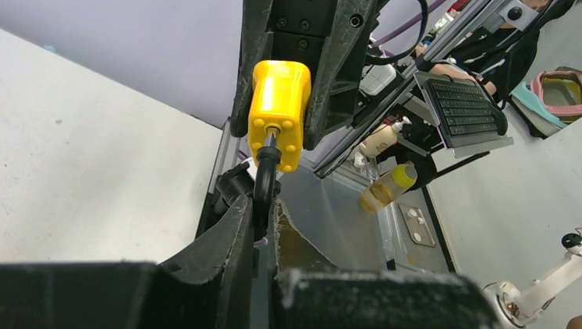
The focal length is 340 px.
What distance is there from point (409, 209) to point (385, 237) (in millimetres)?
1943

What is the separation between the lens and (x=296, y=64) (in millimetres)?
159

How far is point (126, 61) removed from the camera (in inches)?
30.83

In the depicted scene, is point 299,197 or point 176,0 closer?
point 176,0

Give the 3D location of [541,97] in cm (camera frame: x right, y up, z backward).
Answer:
(170.0, 45.8, -236.0)

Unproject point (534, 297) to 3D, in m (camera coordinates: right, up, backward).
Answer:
(0.620, -0.340, -0.885)

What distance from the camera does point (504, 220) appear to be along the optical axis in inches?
91.79

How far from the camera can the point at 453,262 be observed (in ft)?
8.34

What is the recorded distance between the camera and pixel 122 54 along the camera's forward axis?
0.77m

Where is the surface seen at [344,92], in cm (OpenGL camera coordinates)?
(3.4, 4.6, -21.8)

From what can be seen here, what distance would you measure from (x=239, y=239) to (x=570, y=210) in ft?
8.39

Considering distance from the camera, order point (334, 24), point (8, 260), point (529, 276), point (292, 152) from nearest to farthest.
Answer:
point (292, 152), point (334, 24), point (8, 260), point (529, 276)

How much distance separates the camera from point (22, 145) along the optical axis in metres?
0.56

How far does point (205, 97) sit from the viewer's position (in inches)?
33.58

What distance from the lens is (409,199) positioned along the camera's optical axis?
2.87m

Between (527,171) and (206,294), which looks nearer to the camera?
(206,294)

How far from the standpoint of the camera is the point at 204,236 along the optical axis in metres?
0.10

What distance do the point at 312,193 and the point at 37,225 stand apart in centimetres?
61.1

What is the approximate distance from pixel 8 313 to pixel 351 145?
0.87 metres

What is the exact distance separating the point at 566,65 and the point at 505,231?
1187 millimetres

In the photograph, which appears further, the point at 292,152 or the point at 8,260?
the point at 8,260

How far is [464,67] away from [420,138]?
2.639 feet

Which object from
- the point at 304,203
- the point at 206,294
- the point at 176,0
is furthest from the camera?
the point at 304,203
